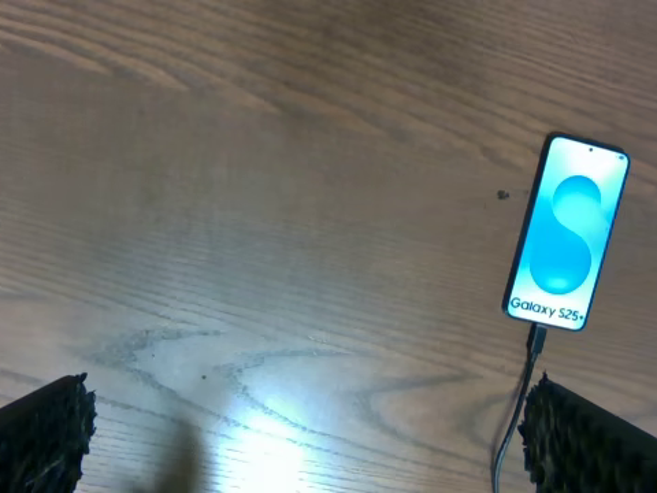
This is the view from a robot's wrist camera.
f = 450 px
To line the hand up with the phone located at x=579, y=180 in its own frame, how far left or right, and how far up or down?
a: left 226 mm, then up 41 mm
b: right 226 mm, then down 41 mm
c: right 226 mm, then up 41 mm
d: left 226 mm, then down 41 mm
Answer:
b
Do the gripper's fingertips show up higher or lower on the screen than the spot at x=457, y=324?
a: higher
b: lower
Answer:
b
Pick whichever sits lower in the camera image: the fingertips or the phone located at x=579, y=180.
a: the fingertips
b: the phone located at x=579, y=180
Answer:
a
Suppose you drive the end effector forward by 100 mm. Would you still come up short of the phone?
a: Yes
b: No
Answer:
a
